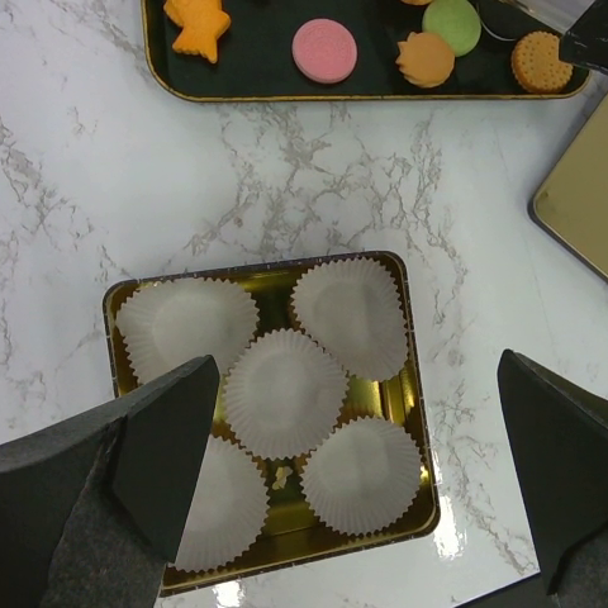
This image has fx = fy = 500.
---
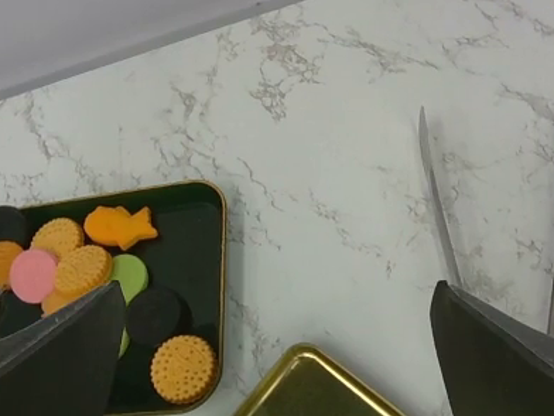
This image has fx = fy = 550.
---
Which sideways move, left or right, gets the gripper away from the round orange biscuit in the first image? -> left
